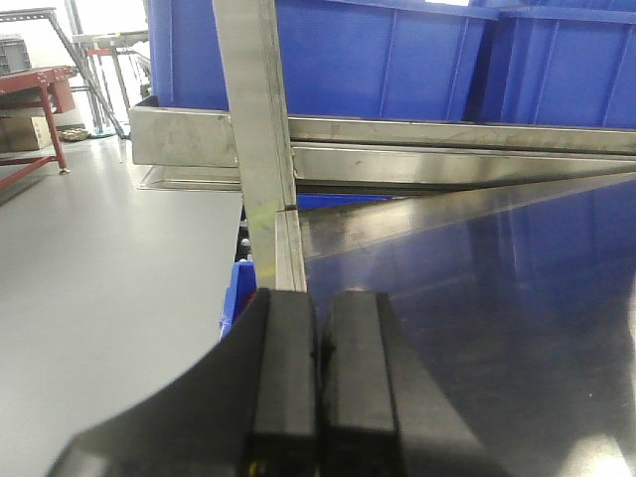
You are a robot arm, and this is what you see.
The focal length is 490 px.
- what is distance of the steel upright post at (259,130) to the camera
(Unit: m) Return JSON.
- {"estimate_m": 0.545}
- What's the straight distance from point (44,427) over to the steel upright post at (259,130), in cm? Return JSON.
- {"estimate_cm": 112.5}
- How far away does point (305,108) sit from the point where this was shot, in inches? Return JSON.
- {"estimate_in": 26.5}
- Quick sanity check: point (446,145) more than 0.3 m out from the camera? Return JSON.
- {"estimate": true}
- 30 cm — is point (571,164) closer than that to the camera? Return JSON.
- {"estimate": false}
